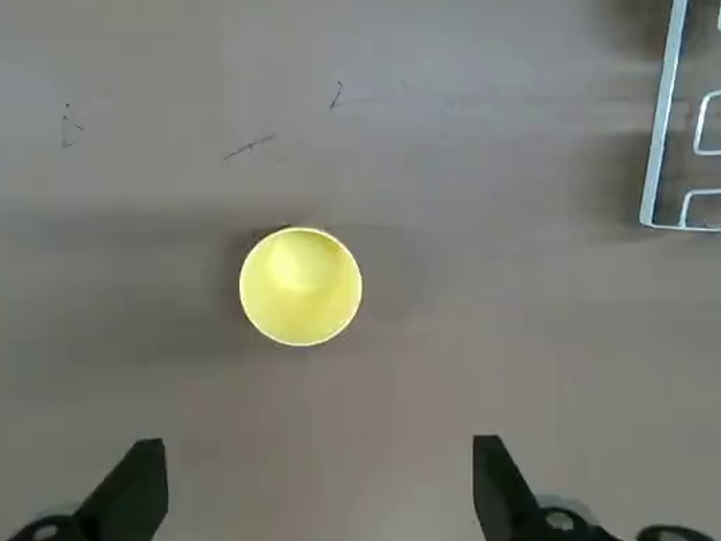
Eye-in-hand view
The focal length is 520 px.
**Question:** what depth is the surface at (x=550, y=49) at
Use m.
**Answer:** 0.378 m.

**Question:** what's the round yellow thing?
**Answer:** a cup, seen from above

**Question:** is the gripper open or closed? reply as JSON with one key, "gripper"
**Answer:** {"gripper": "open"}

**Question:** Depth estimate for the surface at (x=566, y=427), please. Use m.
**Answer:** 0.453 m.

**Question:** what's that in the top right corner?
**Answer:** part of a white wire rack

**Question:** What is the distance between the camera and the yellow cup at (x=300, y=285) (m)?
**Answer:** 0.382 m.

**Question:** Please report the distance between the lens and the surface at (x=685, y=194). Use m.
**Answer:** 0.405 m.

